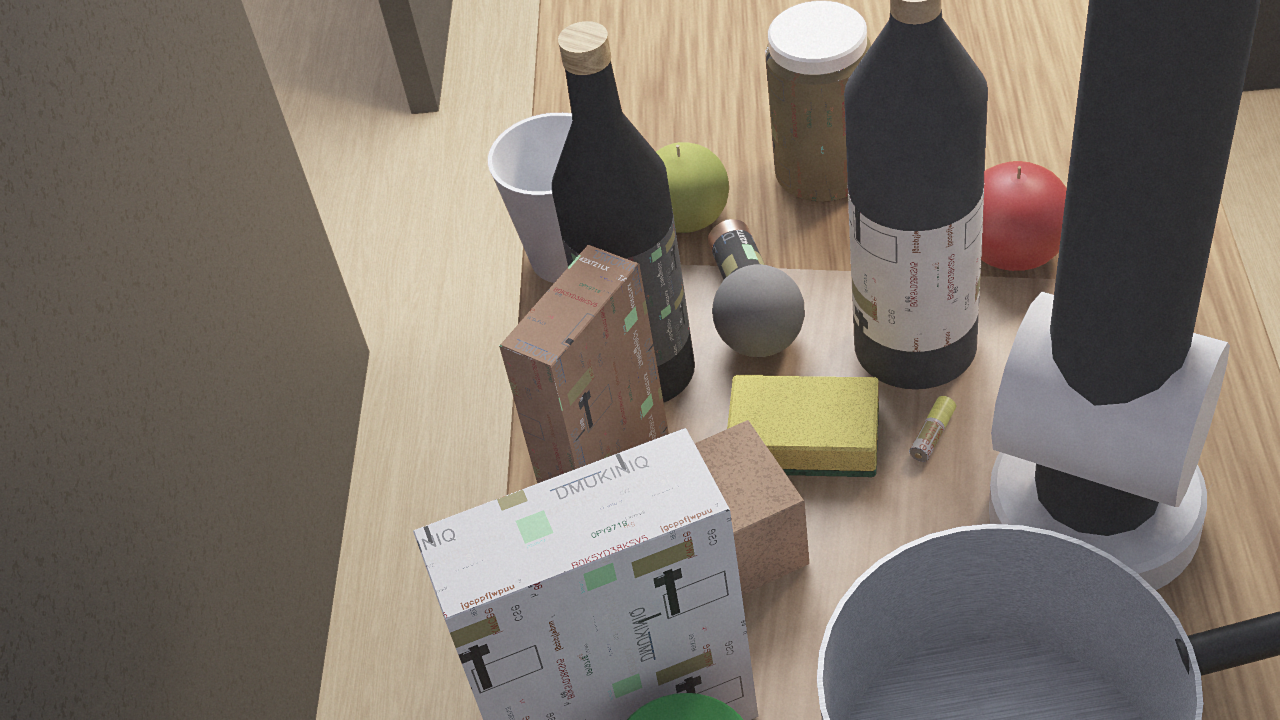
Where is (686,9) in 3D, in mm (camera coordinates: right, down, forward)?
(42, -317, 1493)

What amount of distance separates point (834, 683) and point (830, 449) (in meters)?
0.203

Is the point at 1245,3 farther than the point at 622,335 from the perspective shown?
No

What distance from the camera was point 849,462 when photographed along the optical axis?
3.634ft

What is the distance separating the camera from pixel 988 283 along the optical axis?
1.223 meters

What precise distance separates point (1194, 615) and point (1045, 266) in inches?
12.30

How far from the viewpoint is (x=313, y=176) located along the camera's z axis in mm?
2372

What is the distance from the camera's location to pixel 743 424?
3.520 feet

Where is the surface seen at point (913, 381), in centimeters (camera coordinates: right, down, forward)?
(19.2, 1.5, 115.8)

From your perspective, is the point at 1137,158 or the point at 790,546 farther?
the point at 790,546

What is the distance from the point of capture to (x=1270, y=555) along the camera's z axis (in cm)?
103.9

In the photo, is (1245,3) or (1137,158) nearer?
(1245,3)

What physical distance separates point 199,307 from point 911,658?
0.798 m

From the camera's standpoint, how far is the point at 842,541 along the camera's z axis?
108.6 centimetres

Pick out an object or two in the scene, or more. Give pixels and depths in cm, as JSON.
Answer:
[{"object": "ball", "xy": [758, 310], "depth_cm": 115.4}, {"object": "box", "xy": [586, 367], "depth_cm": 101.4}]

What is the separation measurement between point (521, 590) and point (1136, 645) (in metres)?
0.363

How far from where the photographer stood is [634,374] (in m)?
1.073

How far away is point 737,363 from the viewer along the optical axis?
120.1 cm
